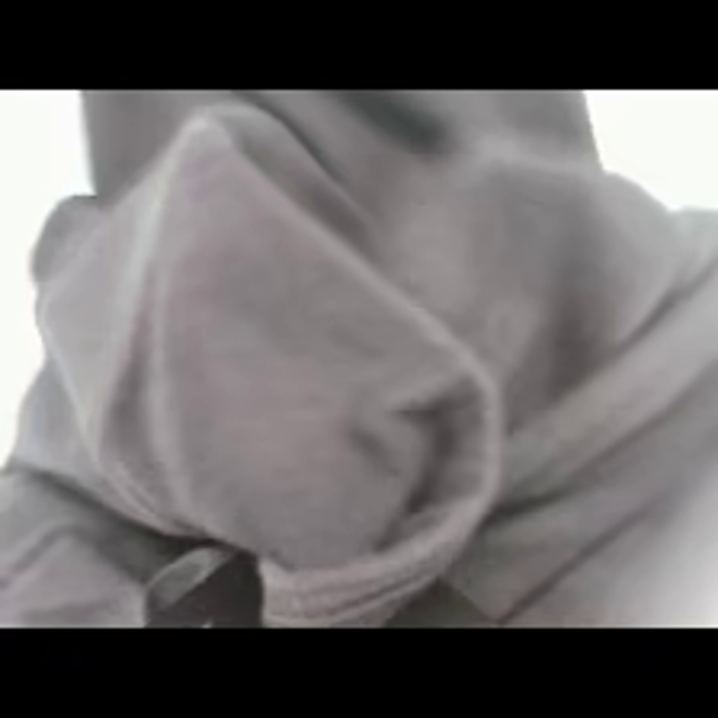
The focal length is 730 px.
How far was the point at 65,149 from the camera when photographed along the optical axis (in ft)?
0.745

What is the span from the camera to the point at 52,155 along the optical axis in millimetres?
229
